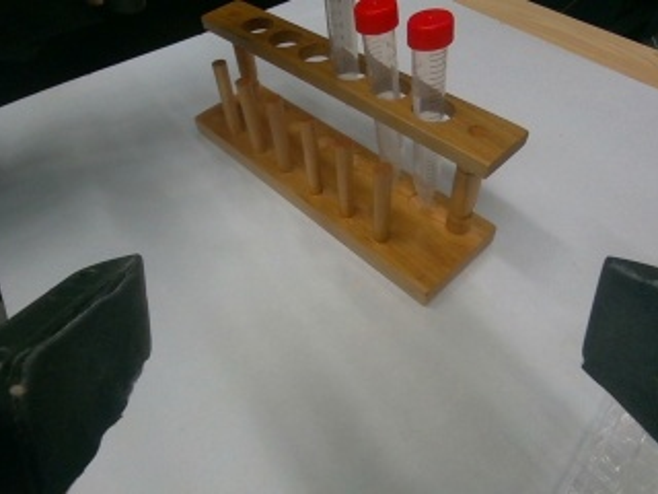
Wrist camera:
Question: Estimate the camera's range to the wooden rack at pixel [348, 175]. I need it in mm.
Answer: 258 millimeters

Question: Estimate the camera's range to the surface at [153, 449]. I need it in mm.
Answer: 216 millimeters

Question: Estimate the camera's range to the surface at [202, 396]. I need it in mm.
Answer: 232 millimeters

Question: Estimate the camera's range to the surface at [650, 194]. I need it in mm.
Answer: 302 millimeters

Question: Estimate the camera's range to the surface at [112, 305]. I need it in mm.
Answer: 71 millimeters

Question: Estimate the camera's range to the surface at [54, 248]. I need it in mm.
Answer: 302 millimeters

